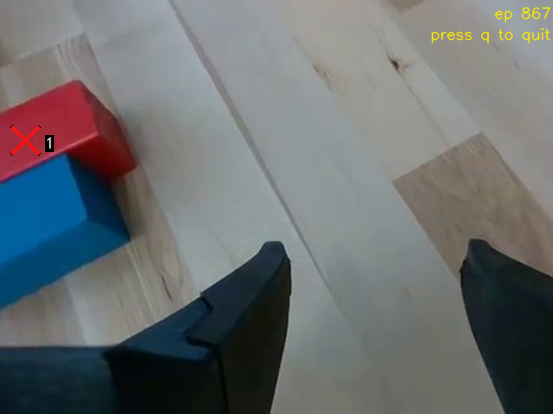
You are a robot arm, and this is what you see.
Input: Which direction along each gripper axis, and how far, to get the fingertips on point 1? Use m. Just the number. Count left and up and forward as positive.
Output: (0.123, 0.020, 0.053)
